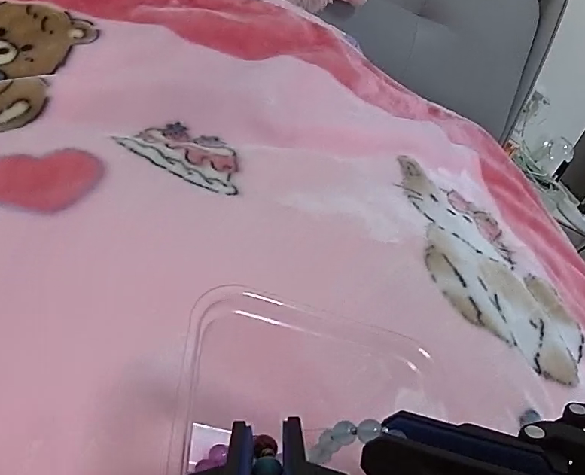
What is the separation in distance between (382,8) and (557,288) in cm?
56.9

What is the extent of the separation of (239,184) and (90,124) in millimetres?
122

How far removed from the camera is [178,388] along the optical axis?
186 mm

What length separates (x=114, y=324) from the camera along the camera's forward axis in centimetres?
19.5

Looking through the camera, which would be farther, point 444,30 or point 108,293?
point 444,30

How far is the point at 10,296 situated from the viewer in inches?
7.08

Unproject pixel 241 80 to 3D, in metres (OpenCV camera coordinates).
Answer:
(-0.048, -0.155, 0.436)

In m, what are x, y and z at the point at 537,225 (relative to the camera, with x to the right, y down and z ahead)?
(0.324, -0.028, 0.556)

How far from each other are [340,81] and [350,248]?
288mm

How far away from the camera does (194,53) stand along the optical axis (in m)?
0.44

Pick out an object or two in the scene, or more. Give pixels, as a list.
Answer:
- clear plastic box [205,363]
- dark red bead strand [266,461]
- pale blue beads [348,432]

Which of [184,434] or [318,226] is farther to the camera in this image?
[318,226]

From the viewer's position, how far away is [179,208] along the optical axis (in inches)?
10.91

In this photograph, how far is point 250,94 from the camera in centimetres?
42.9

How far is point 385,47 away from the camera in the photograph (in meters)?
0.78

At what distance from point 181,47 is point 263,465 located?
16.90 inches

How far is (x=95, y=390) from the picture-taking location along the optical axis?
0.553 ft

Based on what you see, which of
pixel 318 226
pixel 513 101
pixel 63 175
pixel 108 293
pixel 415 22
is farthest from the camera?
pixel 513 101
